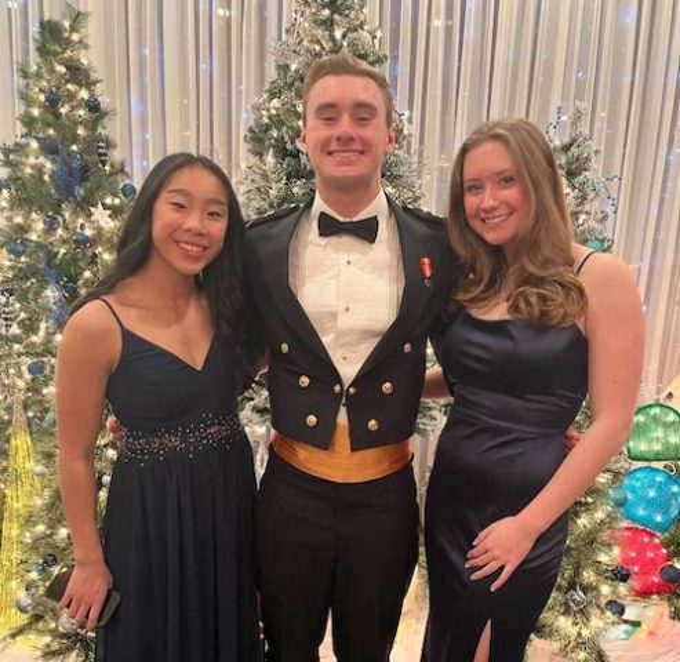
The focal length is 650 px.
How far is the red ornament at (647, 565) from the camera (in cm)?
266.8
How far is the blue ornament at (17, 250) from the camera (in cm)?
241.2
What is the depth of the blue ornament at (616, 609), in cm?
249.2
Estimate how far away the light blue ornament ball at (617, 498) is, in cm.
250.6
